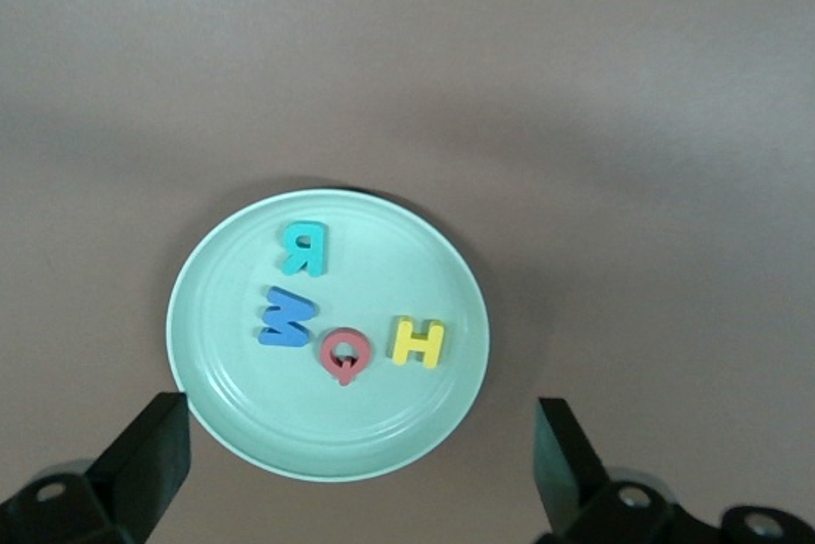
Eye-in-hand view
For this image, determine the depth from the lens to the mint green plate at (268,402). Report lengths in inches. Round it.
16 in
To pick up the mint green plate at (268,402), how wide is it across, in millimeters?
199 mm
